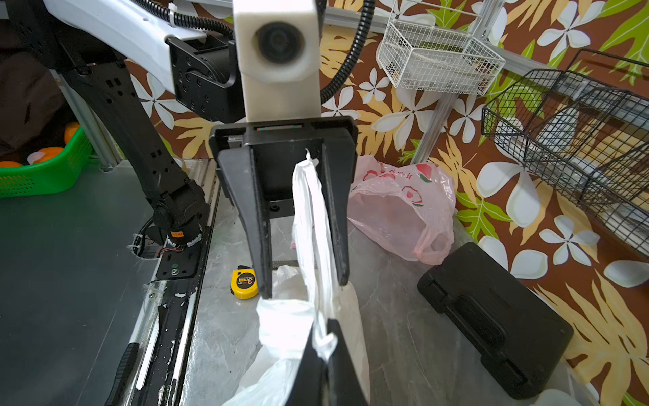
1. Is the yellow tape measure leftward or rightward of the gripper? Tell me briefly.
Left, no doubt.
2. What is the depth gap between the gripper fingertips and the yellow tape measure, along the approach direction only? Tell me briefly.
The yellow tape measure: 26.3 cm.
